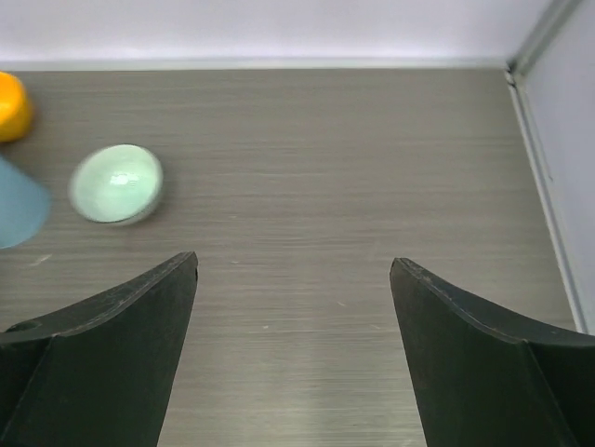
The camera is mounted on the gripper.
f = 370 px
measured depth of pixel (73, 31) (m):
0.583
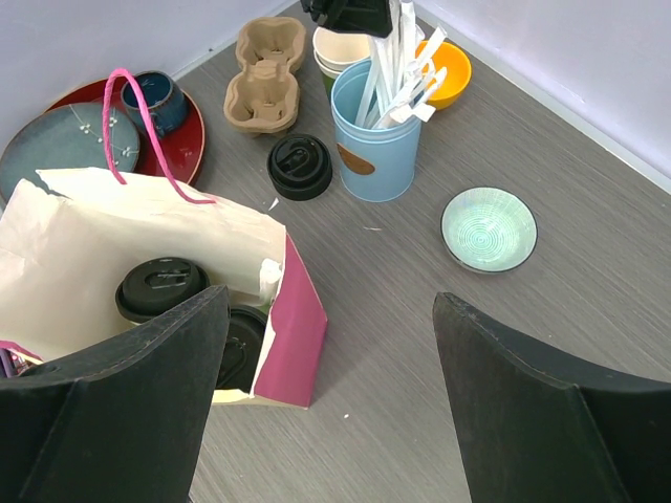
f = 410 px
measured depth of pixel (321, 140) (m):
0.621
